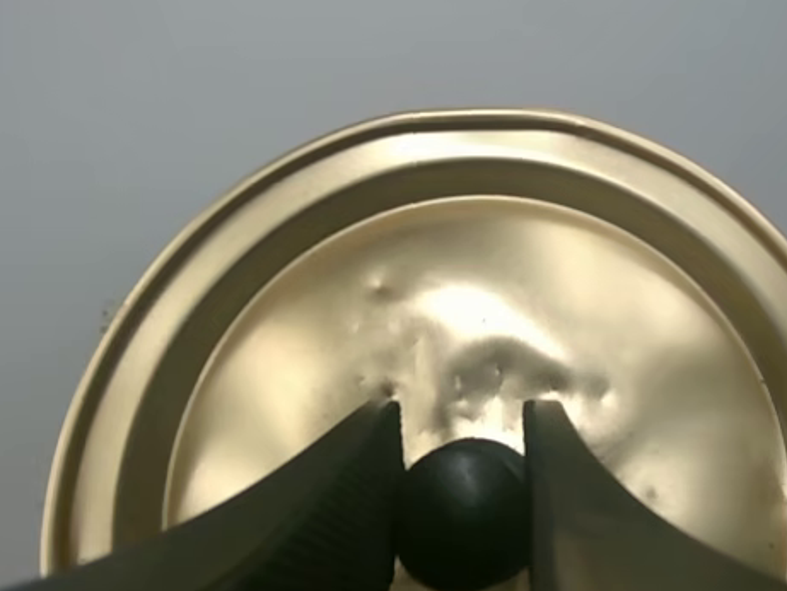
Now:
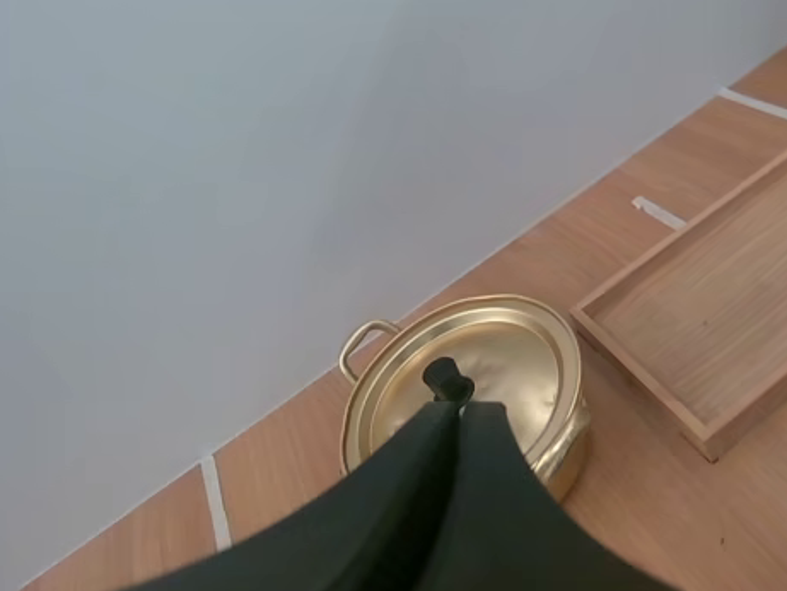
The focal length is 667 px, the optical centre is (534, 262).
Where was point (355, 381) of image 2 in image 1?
out of view
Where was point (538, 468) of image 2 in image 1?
out of view
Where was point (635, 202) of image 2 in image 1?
out of view
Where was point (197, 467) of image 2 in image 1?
out of view
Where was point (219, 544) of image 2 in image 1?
out of view
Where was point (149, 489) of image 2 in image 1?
out of view
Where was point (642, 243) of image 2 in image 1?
out of view
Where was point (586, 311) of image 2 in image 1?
out of view
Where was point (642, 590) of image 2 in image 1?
on the gripper
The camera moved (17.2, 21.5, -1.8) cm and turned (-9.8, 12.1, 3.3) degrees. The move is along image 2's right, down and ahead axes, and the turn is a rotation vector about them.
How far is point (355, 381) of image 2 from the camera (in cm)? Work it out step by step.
Match in image 1: out of view, so can't triangulate
Depth ~ 47.4 cm
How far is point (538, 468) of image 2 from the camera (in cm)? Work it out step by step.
Match in image 1: out of view, so can't triangulate
Depth ~ 34.7 cm
